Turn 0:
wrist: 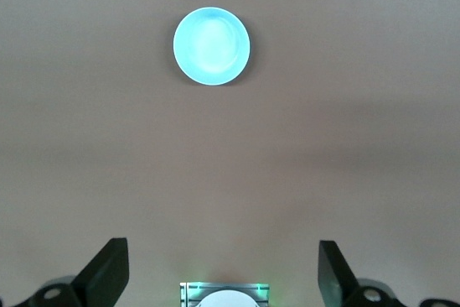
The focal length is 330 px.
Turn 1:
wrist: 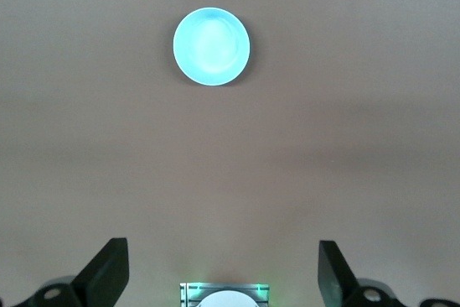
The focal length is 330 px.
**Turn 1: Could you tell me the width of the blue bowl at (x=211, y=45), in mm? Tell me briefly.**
Around 124 millimetres, I'd say.

